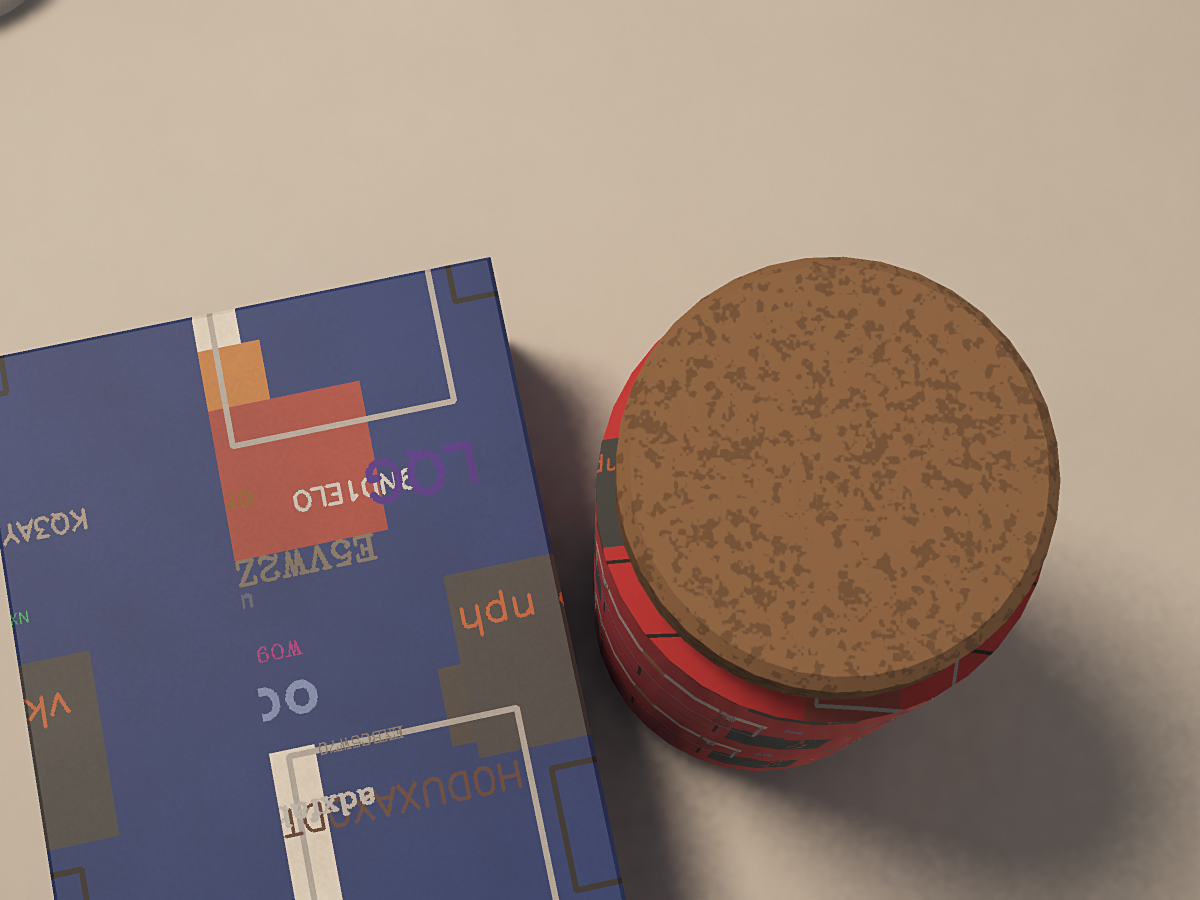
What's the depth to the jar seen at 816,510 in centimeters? 29.3
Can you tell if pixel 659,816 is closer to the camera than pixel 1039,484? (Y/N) N
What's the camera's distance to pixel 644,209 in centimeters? 46.1
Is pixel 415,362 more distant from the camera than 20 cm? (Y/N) Y
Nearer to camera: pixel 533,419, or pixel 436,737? pixel 436,737
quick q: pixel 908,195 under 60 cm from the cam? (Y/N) Y
